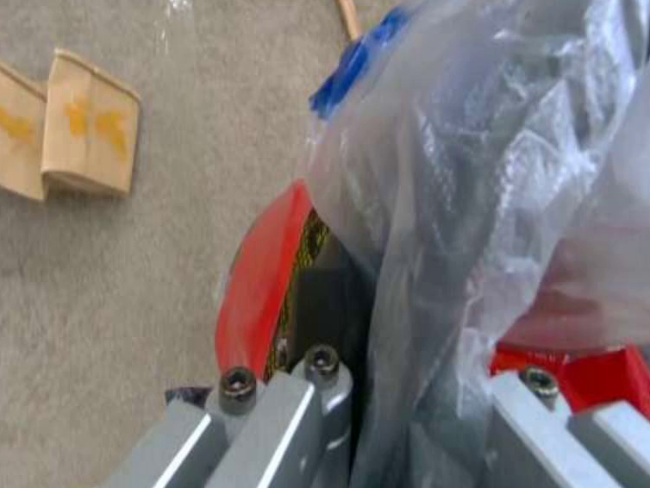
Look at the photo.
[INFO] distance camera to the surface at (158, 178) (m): 0.420
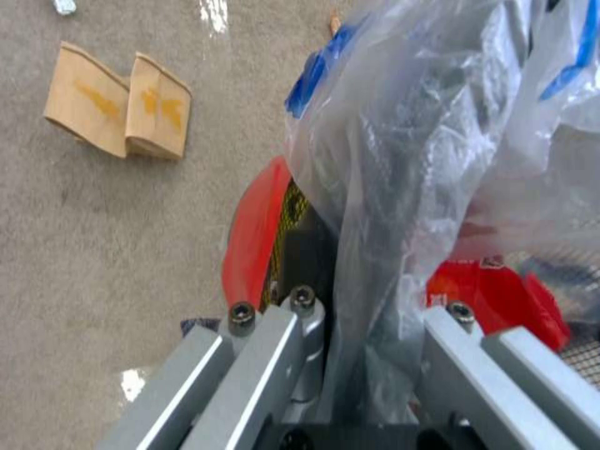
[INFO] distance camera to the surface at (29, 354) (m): 0.349
